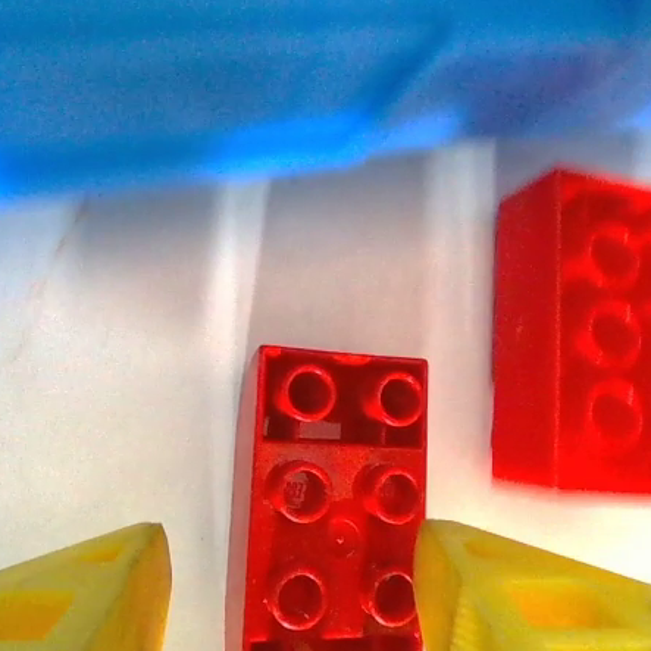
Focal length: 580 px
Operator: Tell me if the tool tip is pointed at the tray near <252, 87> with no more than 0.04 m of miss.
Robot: nope
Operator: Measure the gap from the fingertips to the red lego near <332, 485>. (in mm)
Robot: 13
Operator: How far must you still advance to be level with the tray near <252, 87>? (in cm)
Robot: 1.1
